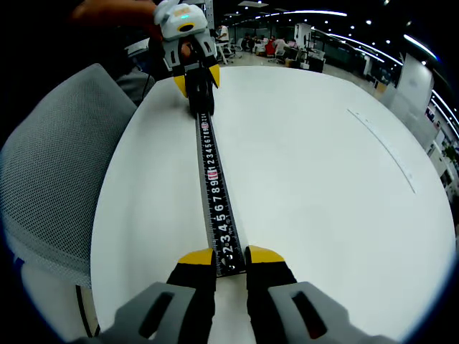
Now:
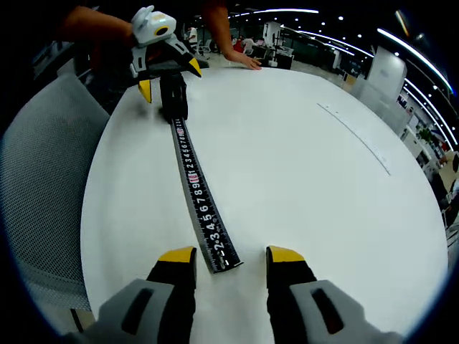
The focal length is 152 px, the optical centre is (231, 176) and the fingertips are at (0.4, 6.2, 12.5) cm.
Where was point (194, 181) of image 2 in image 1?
[213, 178]
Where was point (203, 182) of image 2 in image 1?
[221, 179]
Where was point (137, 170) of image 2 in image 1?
[158, 163]
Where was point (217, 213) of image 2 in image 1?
[231, 214]
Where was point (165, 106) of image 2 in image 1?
[190, 100]
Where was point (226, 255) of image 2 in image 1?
[234, 260]
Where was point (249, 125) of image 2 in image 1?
[275, 126]
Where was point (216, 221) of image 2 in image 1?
[229, 222]
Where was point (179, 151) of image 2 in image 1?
[201, 147]
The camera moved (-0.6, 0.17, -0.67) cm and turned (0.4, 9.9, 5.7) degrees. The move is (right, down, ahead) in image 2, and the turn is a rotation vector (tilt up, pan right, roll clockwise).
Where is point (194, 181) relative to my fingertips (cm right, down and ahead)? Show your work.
Same point in image 1: (213, 178)
Lens distortion: small
Without the rotation = (213, 178) rotated by (-0.4, -9.9, -5.7) degrees = (186, 182)
Shift in x = 186 - 194 = -8 px, too small to triangulate
Depth by eye ≈ 16.2 cm
Right of the camera = (x - centre x) · depth / focal length = (194 - 231) · 16.2 / 152 = -3.9 cm
Down from the camera = (y - centre y) · depth / focal length = (181 - 176) · 16.2 / 152 = 0.5 cm
Offset = (right, down, depth) - fingertips = (-3.9, 0.5, 16.2) - (0.4, 6.2, 12.5) = (-4.3, -5.7, 3.7) cm
Would closing now pinch that exact spot? no
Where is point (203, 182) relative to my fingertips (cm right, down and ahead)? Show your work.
Same point in image 1: (221, 179)
Lens distortion: small
Without the rotation = (221, 179) rotated by (-0.4, -9.9, -5.7) degrees = (195, 182)
Shift in x = 195 - 203 = -8 px, too small to triangulate
Depth by eye ≈ 16.3 cm
Right of the camera = (x - centre x) · depth / focal length = (203 - 231) · 16.3 / 152 = -3.0 cm
Down from the camera = (y - centre y) · depth / focal length = (182 - 176) · 16.3 / 152 = 0.6 cm
Offset = (right, down, depth) - fingertips = (-3.0, 0.6, 16.3) - (0.4, 6.2, 12.5) = (-3.4, -5.6, 3.8) cm
Would closing now pinch that exact spot? no
